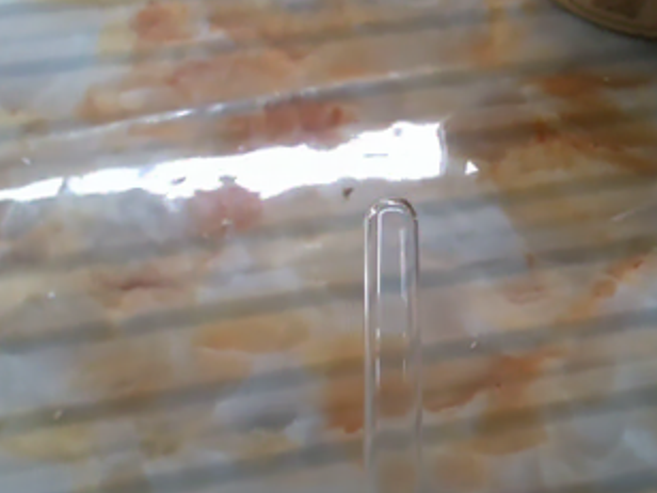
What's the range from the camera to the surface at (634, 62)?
551mm

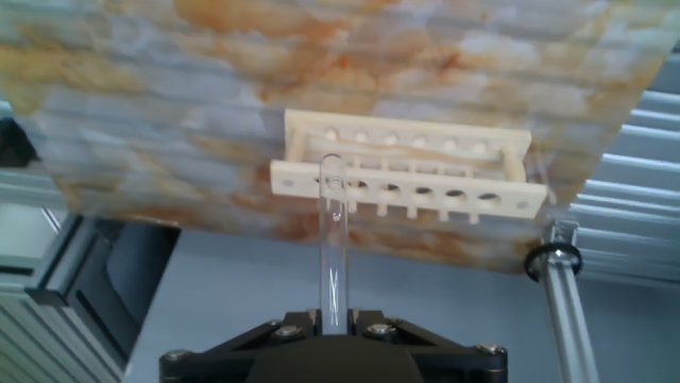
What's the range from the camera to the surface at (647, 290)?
728mm

